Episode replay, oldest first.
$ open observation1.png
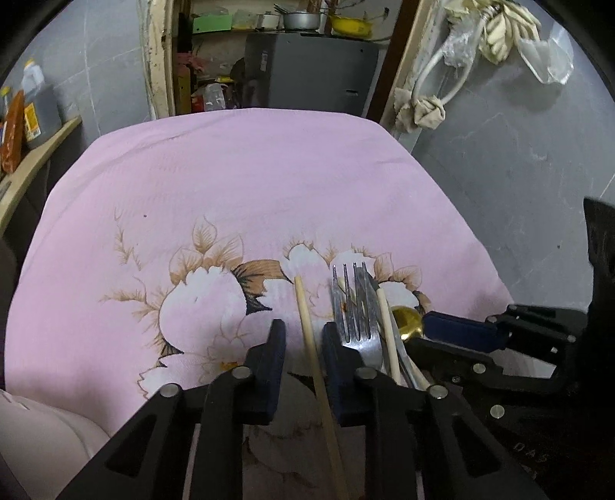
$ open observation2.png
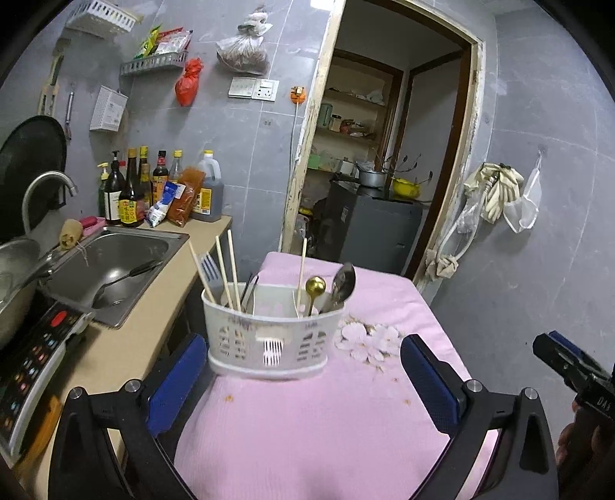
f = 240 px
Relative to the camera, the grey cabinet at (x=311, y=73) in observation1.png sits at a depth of 72.1 cm.
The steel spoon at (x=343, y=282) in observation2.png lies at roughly 31.6 cm from the camera.
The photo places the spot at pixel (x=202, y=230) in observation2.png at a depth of 71.7 cm.
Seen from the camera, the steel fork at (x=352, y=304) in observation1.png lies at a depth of 13.5 cm.
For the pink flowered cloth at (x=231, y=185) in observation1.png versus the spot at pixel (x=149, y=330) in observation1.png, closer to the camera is the spot at pixel (x=149, y=330) in observation1.png.
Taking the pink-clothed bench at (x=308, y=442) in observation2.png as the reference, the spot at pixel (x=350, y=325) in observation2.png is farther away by 22.0 cm.
